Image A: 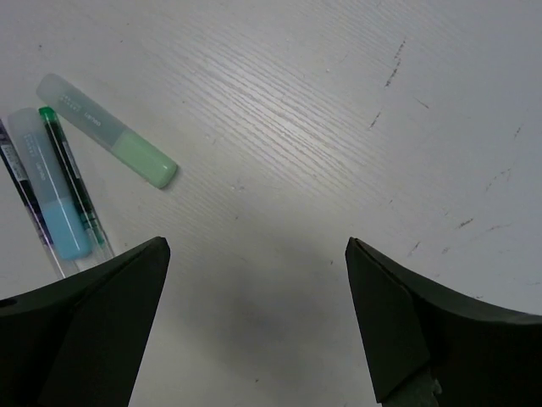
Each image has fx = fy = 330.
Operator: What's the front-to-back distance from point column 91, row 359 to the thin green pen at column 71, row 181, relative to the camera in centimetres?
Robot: 16.6 centimetres
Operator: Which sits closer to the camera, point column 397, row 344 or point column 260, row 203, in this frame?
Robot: Point column 397, row 344
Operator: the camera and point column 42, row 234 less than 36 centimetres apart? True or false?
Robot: True
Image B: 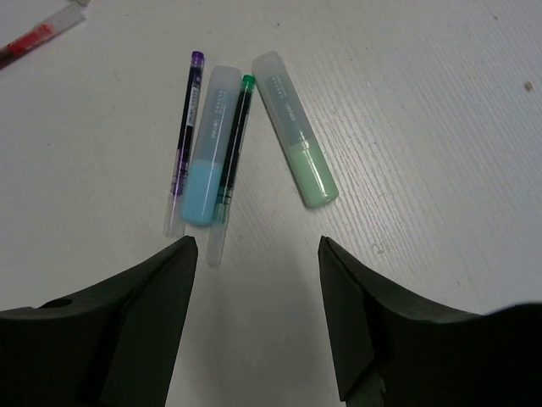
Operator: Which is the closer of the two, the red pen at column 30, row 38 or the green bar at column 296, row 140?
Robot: The green bar
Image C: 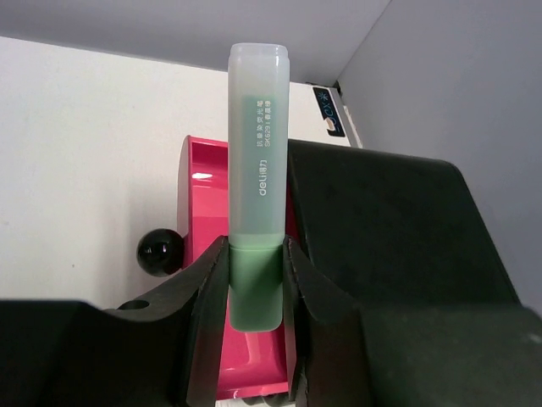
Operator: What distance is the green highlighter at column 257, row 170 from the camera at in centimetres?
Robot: 13.1 centimetres
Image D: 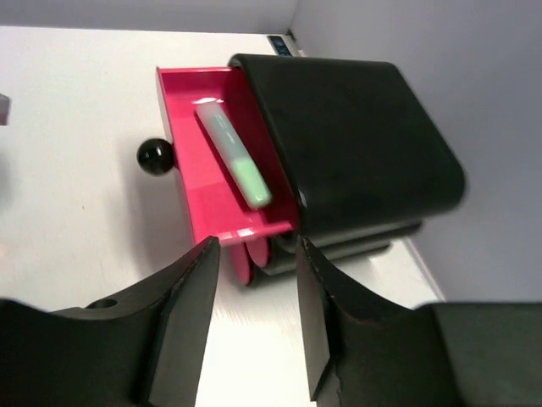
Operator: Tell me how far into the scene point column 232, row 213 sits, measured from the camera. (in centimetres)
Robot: 27.9 centimetres
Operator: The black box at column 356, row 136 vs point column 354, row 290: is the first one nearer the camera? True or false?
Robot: False
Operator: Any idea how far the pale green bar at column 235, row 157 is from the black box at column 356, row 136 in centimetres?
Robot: 10.7 centimetres
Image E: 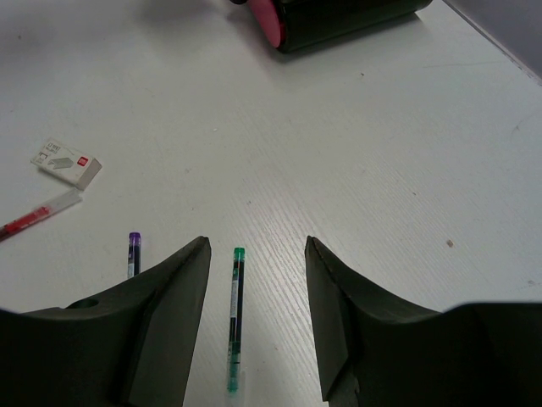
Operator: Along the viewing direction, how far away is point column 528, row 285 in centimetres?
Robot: 28.7 centimetres
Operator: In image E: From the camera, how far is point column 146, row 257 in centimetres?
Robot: 29.2 centimetres
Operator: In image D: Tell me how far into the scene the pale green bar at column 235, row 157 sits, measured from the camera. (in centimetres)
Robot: 28.4 centimetres
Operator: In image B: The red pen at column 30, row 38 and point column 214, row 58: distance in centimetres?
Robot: 15.6 centimetres
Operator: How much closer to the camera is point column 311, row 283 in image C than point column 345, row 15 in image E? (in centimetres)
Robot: 26.0 centimetres
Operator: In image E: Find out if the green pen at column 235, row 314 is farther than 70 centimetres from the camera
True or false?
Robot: False
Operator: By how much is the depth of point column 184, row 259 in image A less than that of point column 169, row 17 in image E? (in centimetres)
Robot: 14.7 centimetres
